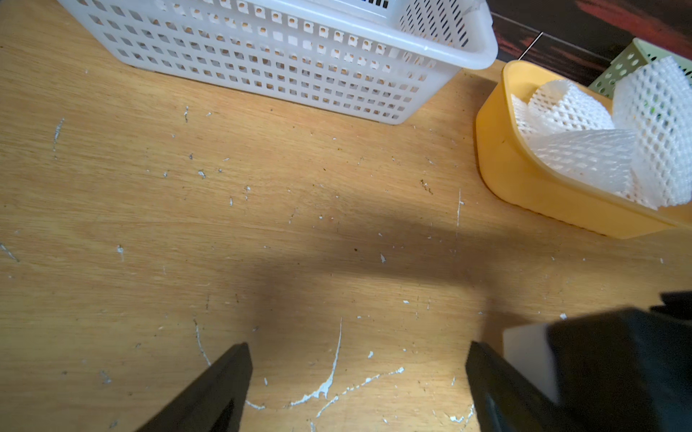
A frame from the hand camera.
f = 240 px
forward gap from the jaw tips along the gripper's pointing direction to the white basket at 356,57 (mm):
158
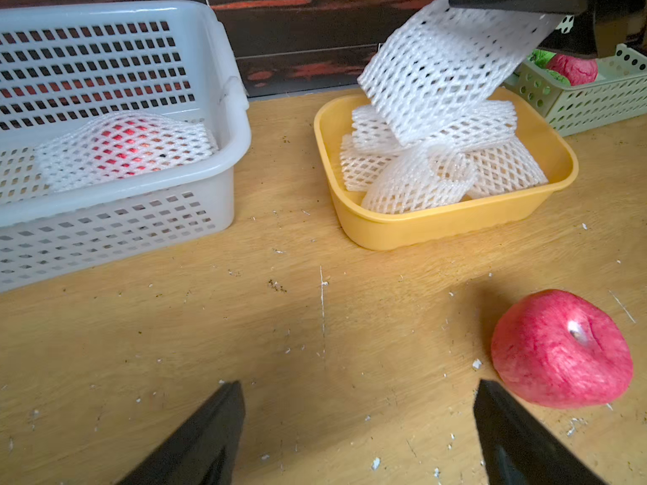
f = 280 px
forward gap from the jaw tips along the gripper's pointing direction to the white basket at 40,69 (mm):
262
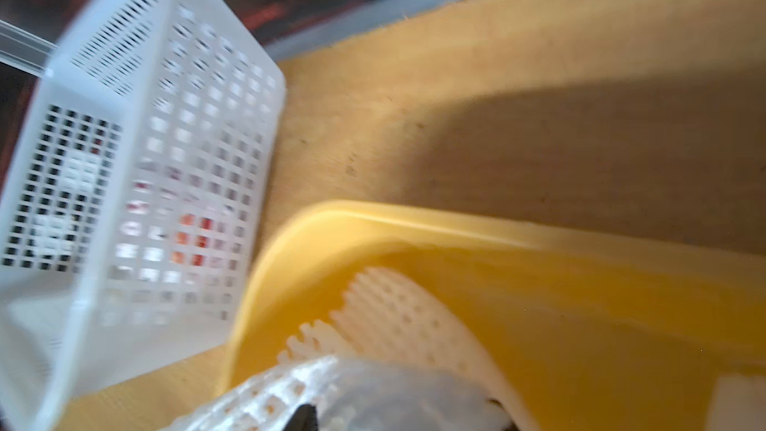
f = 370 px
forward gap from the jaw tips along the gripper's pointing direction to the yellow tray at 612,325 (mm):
35
